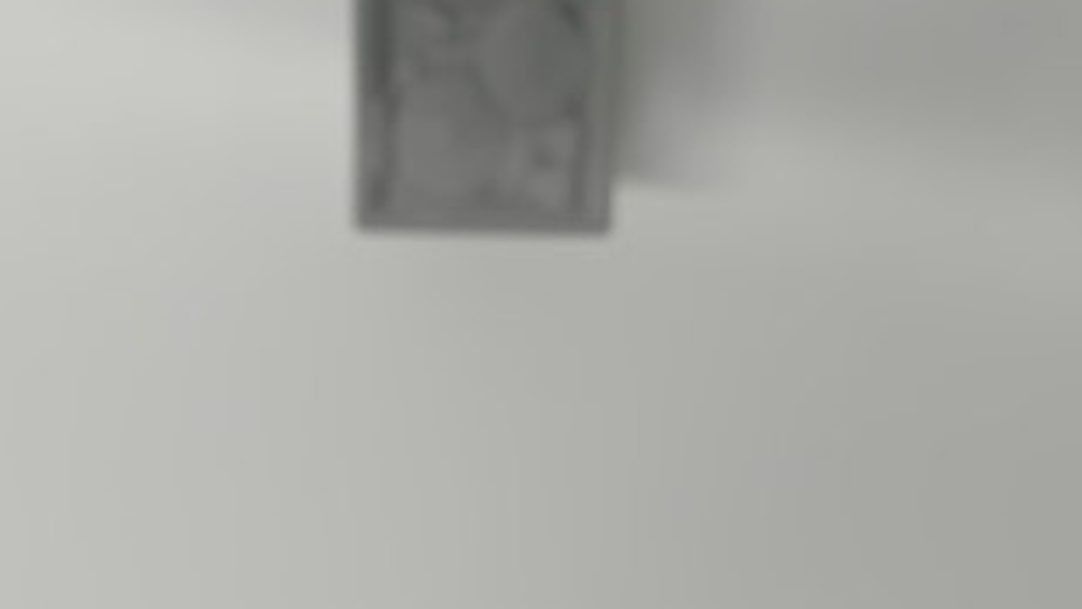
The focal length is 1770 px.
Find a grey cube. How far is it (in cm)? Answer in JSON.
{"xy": [488, 40], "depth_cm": 35.4}
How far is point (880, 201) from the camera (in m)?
0.412
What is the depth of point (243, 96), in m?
0.407
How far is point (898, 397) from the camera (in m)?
0.425
